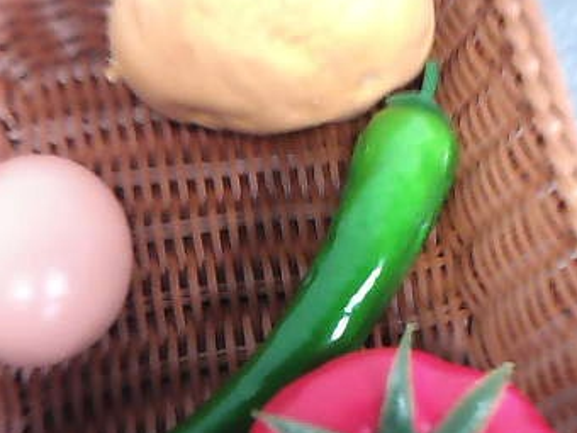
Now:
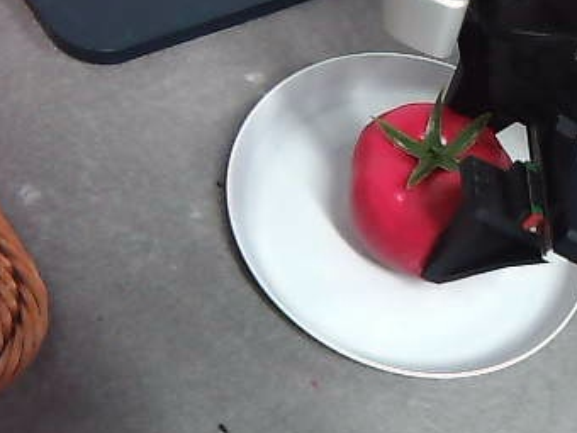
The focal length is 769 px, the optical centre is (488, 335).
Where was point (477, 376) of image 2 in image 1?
out of view
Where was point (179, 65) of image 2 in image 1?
out of view
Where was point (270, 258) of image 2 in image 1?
out of view
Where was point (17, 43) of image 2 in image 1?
out of view
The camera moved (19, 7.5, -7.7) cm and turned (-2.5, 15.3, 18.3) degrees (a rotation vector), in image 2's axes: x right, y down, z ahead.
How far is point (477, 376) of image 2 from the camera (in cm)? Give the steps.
In image 1: out of view, so can't triangulate
Depth by eye ≈ 37.4 cm
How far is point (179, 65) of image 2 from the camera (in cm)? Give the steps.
In image 1: out of view, so can't triangulate
Depth by eye ≈ 38.8 cm
